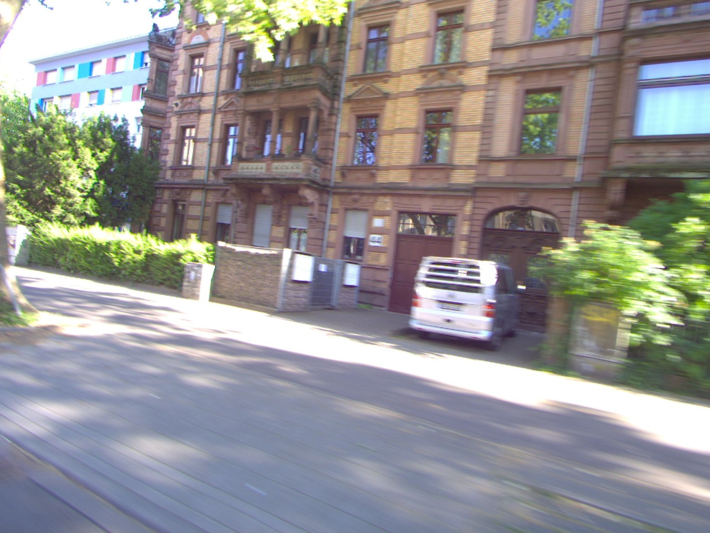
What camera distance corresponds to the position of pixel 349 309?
50.4 feet

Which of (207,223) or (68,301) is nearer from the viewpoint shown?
(68,301)

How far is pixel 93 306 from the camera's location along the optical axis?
9.43 m

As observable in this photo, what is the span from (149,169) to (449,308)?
16.7m

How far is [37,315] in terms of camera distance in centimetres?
737

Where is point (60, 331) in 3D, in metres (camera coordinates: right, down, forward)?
(-4.47, 0.95, 6.58)

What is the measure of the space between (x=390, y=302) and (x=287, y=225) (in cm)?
563

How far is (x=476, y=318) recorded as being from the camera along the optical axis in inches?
368

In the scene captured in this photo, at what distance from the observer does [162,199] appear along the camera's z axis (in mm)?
22691

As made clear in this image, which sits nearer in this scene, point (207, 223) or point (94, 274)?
point (94, 274)

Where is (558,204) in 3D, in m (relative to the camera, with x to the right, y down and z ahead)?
(6.45, -1.89, 14.00)

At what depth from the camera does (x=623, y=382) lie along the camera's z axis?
24.6 feet

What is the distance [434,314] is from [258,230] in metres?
11.9

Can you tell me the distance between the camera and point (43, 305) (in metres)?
8.87

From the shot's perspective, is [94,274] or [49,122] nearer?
[94,274]

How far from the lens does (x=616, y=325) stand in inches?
300

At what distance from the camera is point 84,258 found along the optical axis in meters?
15.6

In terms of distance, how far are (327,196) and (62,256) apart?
10.2 metres

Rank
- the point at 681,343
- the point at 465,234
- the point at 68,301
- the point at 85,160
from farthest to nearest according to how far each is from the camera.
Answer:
the point at 85,160 > the point at 465,234 > the point at 68,301 > the point at 681,343

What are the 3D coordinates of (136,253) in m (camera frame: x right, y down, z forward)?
(-7.29, -0.40, 14.53)

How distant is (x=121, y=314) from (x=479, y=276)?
750 cm

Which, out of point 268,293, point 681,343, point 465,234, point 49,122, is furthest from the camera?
point 49,122

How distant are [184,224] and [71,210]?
18.0 ft
